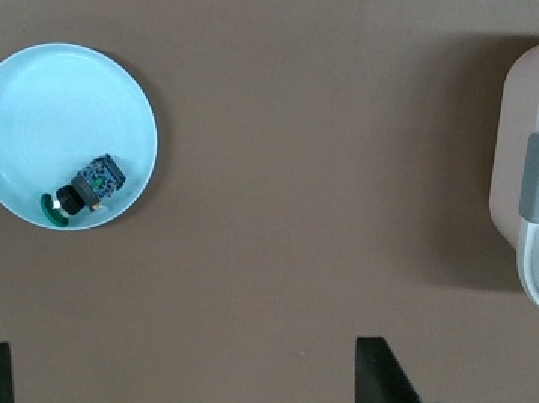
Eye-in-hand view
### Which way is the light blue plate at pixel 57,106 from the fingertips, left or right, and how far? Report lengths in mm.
Probably 154mm to the left.

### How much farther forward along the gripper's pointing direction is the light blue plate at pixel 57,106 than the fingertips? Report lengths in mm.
Estimated 414mm.

